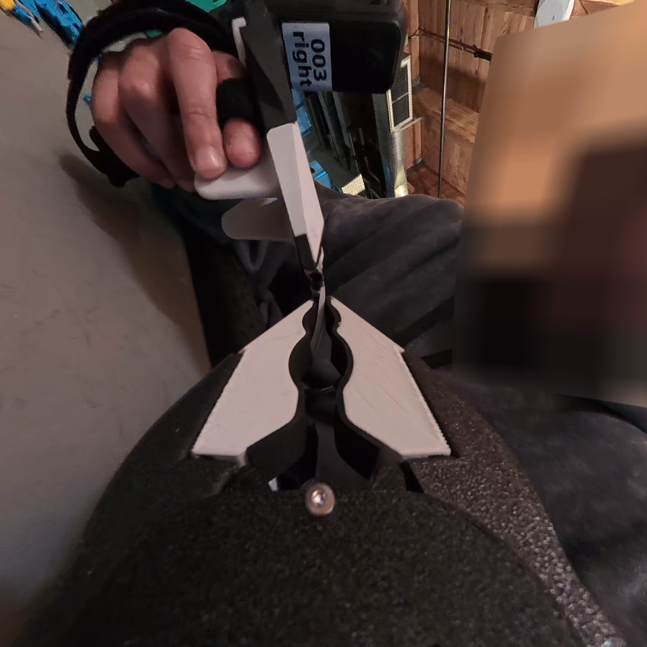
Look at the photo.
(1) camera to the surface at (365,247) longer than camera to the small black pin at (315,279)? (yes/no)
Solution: yes
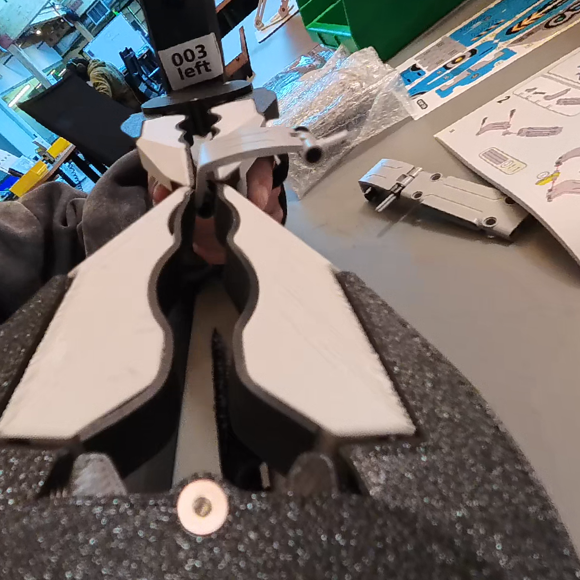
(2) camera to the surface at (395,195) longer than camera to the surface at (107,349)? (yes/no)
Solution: yes
